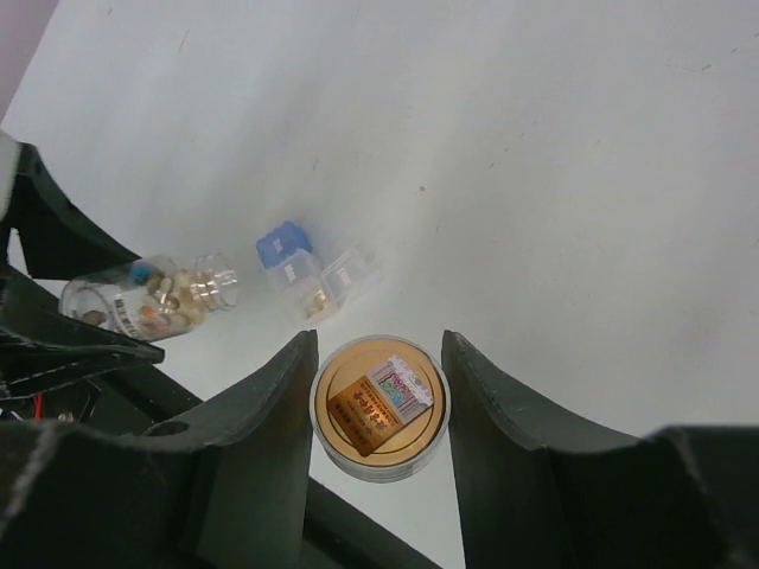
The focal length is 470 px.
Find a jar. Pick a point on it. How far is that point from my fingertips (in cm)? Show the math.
Where the fingertips would meet: pixel (380, 340), depth ≈ 14.9 cm
Jar: pixel (381, 394), depth ≈ 13.0 cm
Forward = object depth - fingertip depth = 13.0 - 14.9 = -1.9 cm
Right of the fingertips ≈ 0.0 cm
Down from the fingertips ≈ 1.3 cm
Distance = √(forward² + right² + down²) = √((-1.9)² + 0.0² + 1.3²) = 2.3 cm
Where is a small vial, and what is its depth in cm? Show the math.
Location: (151, 299)
Opposite edges: (139, 259), (160, 340)
Apparent size = √((160 - 139)² + (340 - 259)²) = 84 px
True size ≈ 4.9 cm
Distance = focal length × true size / apparent size = 470 × 4.9 / 84 = 27.4 cm
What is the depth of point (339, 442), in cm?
12.4
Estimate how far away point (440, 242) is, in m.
0.362
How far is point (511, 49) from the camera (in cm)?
36.8
